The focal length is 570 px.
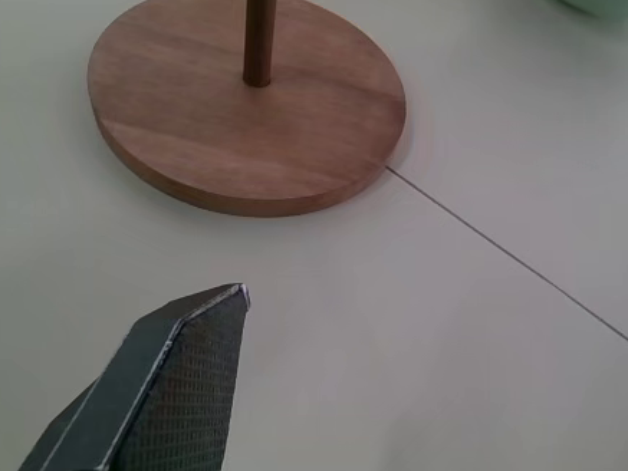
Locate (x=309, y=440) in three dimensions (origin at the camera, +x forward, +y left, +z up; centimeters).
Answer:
(17.6, 0.1, -6.4)

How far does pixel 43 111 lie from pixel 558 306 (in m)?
0.22

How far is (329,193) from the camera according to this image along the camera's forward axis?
0.760ft

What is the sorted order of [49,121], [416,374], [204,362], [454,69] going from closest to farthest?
1. [204,362]
2. [416,374]
3. [49,121]
4. [454,69]

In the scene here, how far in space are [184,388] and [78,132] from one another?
0.19m

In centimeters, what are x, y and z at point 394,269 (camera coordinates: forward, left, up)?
(22.5, -3.2, -1.3)

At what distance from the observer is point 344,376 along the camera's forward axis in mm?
192

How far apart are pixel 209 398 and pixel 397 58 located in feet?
0.85

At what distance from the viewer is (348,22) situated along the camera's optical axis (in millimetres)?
298

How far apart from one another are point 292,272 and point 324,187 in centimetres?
3.9

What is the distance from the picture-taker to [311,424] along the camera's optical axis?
0.18m

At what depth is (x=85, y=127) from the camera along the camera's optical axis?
23.8cm

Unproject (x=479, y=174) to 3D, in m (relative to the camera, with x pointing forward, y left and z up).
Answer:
(0.266, -0.079, 0.029)

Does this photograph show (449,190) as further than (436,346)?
Yes

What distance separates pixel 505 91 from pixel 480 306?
0.14m

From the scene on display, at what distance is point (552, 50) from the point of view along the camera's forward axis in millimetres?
344

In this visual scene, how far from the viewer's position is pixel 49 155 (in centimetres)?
22.7

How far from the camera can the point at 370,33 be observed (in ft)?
1.03

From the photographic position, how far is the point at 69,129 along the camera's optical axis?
0.24 metres

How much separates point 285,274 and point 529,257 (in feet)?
0.35

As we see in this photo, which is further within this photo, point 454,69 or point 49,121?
point 454,69

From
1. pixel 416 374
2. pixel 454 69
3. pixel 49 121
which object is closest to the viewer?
pixel 416 374

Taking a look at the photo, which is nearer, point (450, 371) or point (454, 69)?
point (450, 371)
